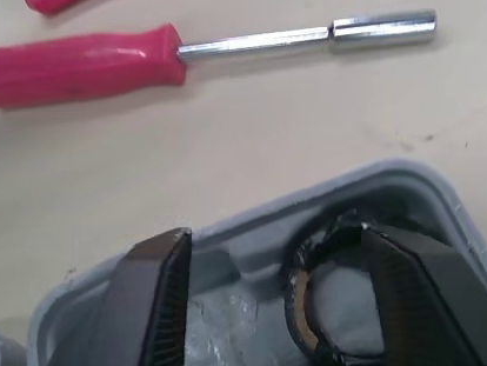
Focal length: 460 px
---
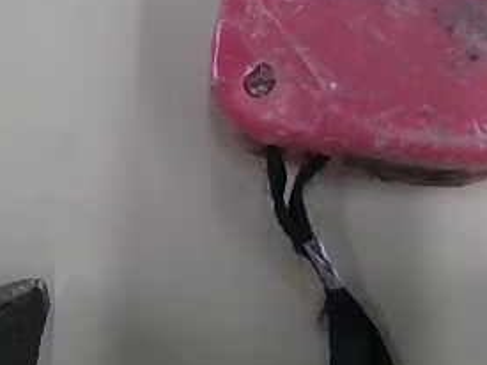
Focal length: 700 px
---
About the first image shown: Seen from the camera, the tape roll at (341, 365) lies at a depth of 11 cm.
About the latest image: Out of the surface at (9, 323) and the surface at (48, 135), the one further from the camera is the surface at (48, 135).
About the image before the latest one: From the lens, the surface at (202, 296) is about 14 cm away.
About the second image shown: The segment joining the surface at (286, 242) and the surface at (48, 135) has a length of 4 cm.
